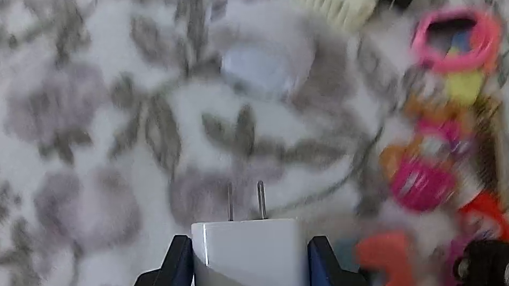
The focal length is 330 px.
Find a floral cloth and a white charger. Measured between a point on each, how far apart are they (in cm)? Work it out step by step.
Floral cloth: at (29, 113), depth ≈ 17.1 cm
White charger: at (249, 265), depth ≈ 10.7 cm
Offset across the image ≈ 15.1 cm
Depth offset = 17.1 − 10.7 = 6.4 cm
Straight-line distance = √(offset across the image² + depth offset²) = √(15.1² + 6.4²) = 16.4 cm
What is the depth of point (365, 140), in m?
0.182
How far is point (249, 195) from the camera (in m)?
0.168
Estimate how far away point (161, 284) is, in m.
0.089
